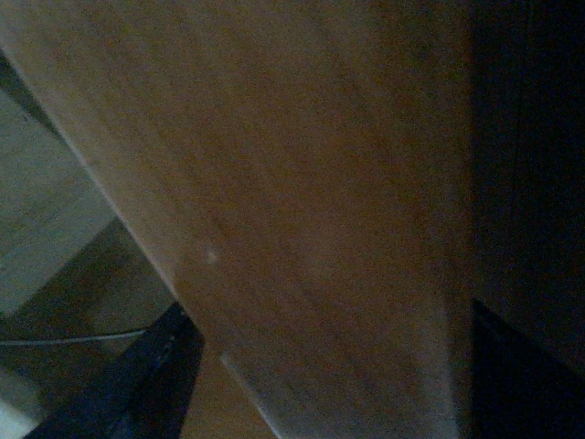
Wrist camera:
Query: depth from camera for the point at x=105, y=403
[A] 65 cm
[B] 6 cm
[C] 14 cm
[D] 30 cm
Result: [B] 6 cm
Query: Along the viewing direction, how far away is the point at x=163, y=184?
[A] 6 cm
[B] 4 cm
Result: [A] 6 cm
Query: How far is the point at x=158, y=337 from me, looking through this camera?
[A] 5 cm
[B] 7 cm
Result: [B] 7 cm
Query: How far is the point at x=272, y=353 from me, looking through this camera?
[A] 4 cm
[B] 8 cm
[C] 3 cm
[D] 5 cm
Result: [B] 8 cm
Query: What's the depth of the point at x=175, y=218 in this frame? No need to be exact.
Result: 7 cm
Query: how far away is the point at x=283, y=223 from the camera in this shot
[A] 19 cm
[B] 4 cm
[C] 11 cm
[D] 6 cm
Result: [D] 6 cm
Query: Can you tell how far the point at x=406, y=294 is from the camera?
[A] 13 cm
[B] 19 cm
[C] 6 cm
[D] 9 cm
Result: [C] 6 cm
